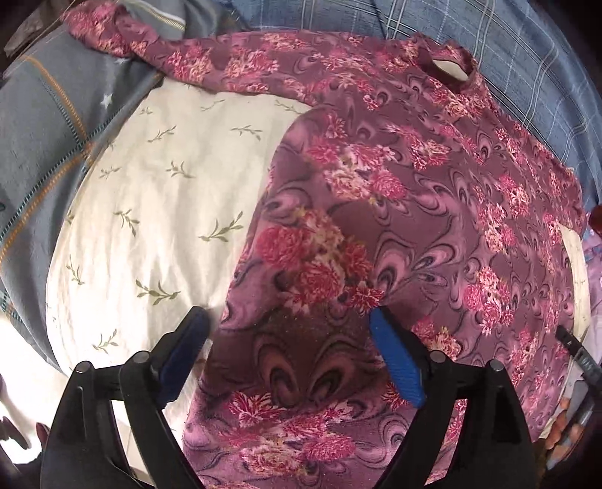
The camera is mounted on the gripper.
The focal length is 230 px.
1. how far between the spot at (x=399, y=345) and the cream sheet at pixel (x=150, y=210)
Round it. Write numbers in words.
fourteen centimetres
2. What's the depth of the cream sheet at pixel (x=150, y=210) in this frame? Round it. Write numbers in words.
twelve centimetres
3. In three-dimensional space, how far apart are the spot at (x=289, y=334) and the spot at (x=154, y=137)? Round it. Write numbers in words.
seventeen centimetres
